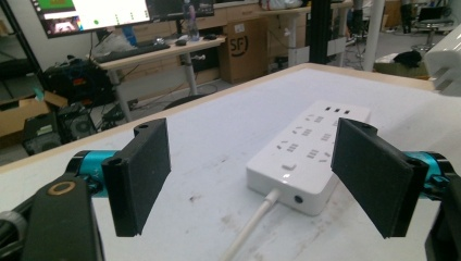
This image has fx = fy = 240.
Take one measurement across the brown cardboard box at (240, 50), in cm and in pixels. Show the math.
Real size ≈ 56.3 cm
Edge pixels: (219, 50), (266, 50)
Apparent size = 266 - 219 = 47 px
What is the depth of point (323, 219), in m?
0.227
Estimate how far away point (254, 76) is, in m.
2.821
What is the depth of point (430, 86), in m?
0.470
